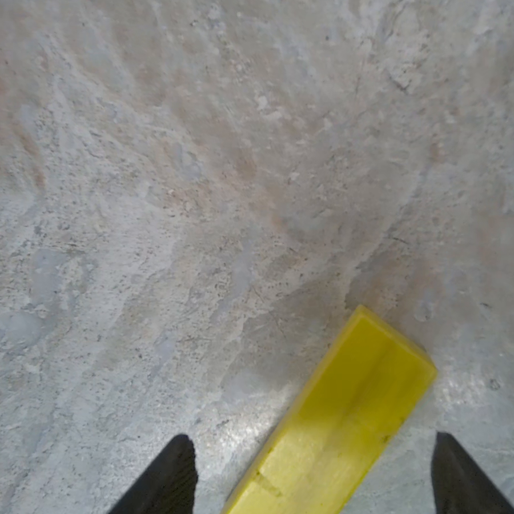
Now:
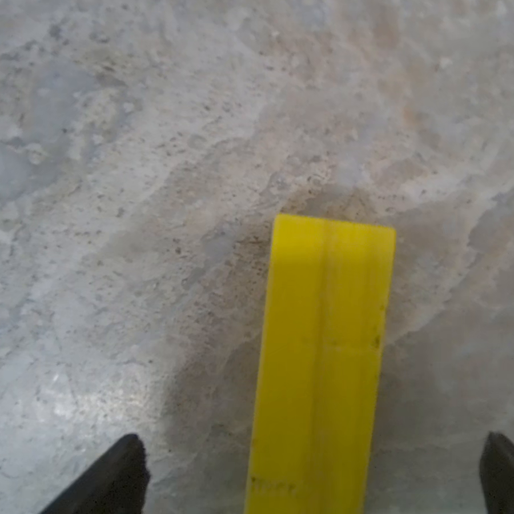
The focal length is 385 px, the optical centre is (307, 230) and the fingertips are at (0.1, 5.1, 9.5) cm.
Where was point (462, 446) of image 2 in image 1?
[380, 468]
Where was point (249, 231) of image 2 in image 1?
[184, 332]
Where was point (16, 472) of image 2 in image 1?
out of view
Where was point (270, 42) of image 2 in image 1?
[169, 198]
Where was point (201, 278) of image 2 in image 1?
[159, 372]
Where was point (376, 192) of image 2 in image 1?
[266, 284]
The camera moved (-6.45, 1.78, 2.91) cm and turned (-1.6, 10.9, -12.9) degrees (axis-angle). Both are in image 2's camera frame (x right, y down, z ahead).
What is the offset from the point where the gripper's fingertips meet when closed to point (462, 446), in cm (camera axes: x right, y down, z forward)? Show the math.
In image 1: (380, 468)
Lens distortion: small
With the camera's turn undone = (380, 468) rotated by (1.6, -10.9, 12.9) degrees = (254, 454)
Shift in x = 254 - 462 = -208 px
Pixels from centre = 254 - 307 = -53 px
Depth = (focal length · move right - pixels from centre · move ahead) / shift = (385 · (-6.45) - (-53) · 2.91) / (-208) = (-2483.25 - (-154.23)) / (-208) = -2329.02 / (-208) = 11.2 cm
Right of the camera ≈ 4.5 cm
Down from the camera ≈ 5.9 cm
From the fingertips = (right, down, depth) - fingertips = (4.5, 5.9, 11.2) - (0.1, 5.1, 9.5) = (4.4, 0.8, 1.7) cm
Between the fingers? maybe
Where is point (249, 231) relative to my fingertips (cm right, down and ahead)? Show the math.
In image 1: (184, 332)
Lens distortion: small
With the camera's turn undone = (184, 332) rotated by (1.6, -10.9, 12.9) degrees = (78, 288)
Shift in x = 78 - 249 = -171 px
Pixels from centre = 78 - 307 = -229 px
Depth = (focal length · move right - pixels from centre · move ahead) / shift = (385 · (-6.45) - (-229) · 2.91) / (-171) = (-2483.25 - (-666.39)) / (-171) = -1816.86 / (-171) = 10.6 cm
Right of the camera = (x - centre x) · depth / focal length = (249 - 307) · 10.6 / 385 = -1.6 cm
Down from the camera = (y - centre y) · depth / focal length = (231 - 230) · 10.6 / 385 = 0.0 cm
From the fingertips = (right, down, depth) - fingertips = (-1.6, 0.0, 10.6) - (0.1, 5.1, 9.5) = (-1.7, -5.1, 1.1) cm
Between the fingers? no
